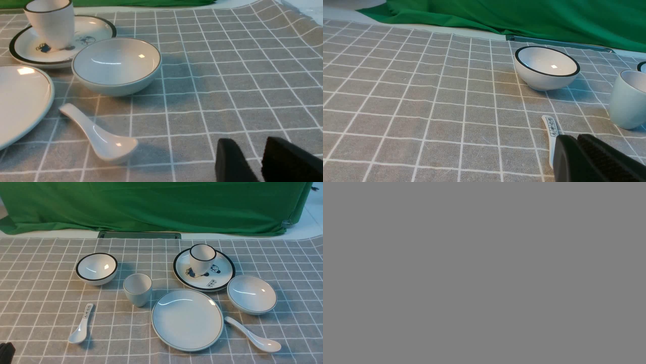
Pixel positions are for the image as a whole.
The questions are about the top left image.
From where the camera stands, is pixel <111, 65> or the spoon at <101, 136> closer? the spoon at <101, 136>
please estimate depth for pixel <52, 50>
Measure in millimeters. 413 millimeters
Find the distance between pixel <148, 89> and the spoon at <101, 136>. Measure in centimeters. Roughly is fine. 10 centimeters
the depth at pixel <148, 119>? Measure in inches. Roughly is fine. 12 inches
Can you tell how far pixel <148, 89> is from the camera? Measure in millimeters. 340 millimeters
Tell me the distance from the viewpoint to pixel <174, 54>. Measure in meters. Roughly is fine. 0.41 meters
